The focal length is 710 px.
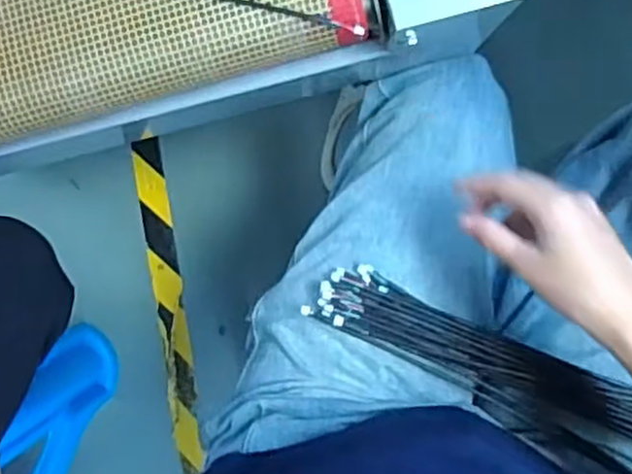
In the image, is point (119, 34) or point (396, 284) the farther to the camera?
point (396, 284)

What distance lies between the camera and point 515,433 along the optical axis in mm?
530

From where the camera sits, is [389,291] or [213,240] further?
[213,240]

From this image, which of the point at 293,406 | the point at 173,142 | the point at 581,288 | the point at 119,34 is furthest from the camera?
the point at 173,142

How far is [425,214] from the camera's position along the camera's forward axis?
55.6cm

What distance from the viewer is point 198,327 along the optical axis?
105.1 centimetres

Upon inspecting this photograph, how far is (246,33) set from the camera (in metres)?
0.467

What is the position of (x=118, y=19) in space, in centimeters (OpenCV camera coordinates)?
(-13.6, -14.9, 46.6)

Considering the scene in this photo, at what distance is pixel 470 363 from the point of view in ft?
1.730

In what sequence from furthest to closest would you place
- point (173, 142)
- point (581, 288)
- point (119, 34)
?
1. point (173, 142)
2. point (119, 34)
3. point (581, 288)

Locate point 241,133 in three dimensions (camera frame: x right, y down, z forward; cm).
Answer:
(-11.2, -15.4, 103.6)

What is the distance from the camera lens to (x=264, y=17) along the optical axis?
0.460 m

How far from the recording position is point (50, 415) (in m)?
0.969

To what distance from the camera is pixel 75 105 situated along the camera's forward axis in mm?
483

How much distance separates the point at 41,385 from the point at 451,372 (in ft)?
2.104

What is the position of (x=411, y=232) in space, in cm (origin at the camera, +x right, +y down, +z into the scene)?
(7.0, -0.6, 55.3)

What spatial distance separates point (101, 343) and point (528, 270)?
75.7cm

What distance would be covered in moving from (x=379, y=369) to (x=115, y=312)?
0.710 meters

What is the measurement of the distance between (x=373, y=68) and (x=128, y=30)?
23.9 cm

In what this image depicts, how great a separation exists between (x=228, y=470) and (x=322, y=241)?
0.584 feet

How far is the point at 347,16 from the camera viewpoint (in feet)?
1.500

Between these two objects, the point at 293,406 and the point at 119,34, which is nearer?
the point at 119,34

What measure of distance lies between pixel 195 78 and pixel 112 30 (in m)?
0.067
